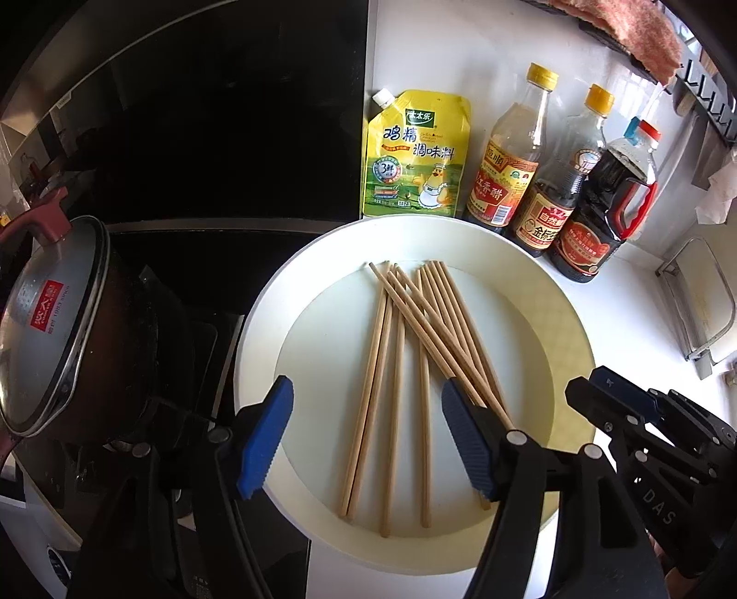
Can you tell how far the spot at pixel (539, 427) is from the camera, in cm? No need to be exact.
21
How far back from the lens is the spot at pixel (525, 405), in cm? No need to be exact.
22
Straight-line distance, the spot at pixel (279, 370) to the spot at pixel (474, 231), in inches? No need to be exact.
9
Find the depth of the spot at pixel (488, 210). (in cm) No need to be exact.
31
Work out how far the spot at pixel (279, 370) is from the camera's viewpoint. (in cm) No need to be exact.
23
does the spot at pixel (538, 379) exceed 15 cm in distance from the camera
Yes
